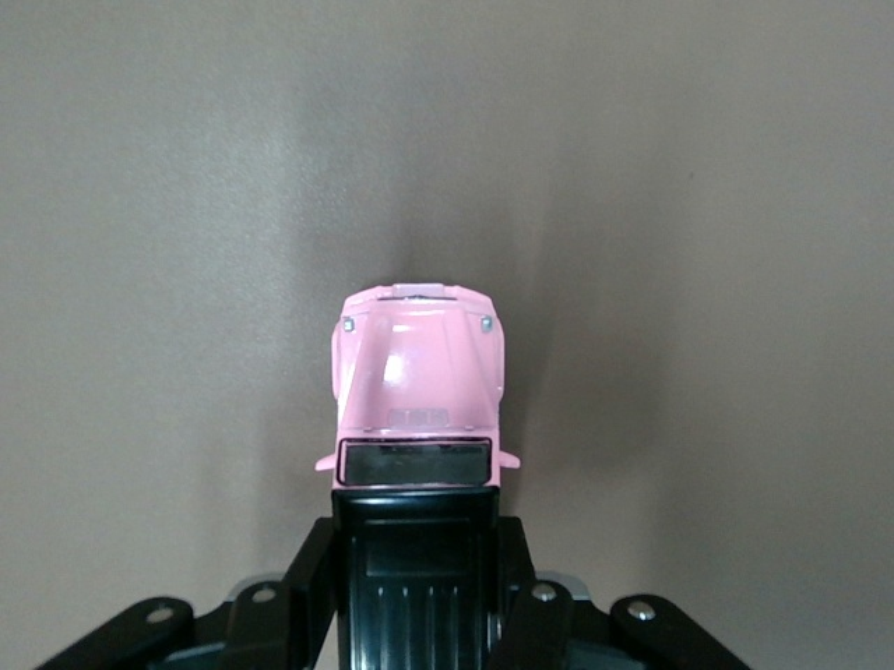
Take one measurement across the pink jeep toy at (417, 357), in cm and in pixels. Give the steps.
Actual size ≈ 5.7 cm
Edges: (417, 284), (417, 487)
Apparent size = 487 - 284 = 203 px
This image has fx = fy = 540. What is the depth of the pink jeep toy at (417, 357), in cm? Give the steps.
Distance from the camera = focal length · actual size / apparent size = 540 · 5.7 / 203 = 15.2 cm
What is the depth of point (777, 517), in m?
0.207
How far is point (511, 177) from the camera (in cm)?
18.1
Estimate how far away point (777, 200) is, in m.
0.192
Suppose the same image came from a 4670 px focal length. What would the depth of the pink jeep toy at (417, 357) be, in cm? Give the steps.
Distance from the camera = focal length · actual size / apparent size = 4670 · 5.7 / 203 = 131.1 cm
